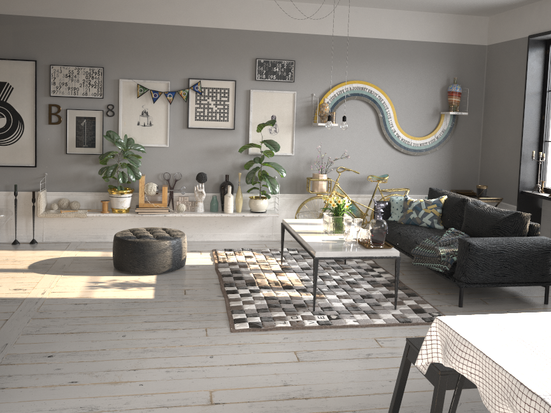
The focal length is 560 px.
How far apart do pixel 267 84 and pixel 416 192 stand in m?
2.46

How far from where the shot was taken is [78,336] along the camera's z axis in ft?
13.2

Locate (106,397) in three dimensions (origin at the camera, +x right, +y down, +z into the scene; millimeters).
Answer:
(-927, 1046, 3213)

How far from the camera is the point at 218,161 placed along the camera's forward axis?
698 cm

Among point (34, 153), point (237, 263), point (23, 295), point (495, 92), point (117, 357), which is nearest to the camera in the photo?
point (117, 357)

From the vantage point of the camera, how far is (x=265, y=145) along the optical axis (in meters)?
7.02

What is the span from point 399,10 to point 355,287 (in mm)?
3804

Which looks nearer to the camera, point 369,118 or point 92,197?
point 92,197

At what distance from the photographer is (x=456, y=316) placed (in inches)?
91.7

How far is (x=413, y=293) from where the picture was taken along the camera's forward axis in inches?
203

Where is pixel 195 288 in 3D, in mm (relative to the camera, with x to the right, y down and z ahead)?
(-716, 736, 5172)

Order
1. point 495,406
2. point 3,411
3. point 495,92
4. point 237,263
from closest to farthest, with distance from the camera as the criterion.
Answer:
point 495,406
point 3,411
point 237,263
point 495,92

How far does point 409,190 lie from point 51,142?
443 centimetres

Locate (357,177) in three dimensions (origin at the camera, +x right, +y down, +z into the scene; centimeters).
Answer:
(107, -38, 732)

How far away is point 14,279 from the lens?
529 centimetres

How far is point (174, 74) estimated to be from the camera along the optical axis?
264 inches

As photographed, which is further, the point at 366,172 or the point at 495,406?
the point at 366,172

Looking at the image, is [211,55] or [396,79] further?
[396,79]

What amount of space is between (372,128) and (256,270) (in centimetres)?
266

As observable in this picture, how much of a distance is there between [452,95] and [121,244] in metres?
4.52

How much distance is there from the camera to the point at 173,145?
270 inches

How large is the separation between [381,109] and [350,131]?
0.51 meters

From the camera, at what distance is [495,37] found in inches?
281
